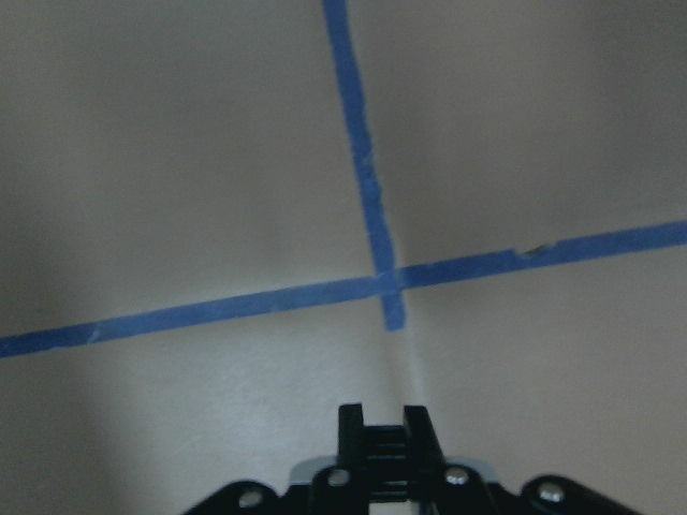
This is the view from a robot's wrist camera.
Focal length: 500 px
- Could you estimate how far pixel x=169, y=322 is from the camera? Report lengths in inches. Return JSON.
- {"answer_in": 9.0}
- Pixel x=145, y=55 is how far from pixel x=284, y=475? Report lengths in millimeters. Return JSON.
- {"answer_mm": 198}
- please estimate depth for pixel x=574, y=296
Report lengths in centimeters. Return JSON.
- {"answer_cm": 20.9}
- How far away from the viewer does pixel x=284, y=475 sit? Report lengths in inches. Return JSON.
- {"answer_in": 9.2}
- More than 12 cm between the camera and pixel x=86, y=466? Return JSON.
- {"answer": true}
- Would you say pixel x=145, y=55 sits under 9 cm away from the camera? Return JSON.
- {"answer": false}
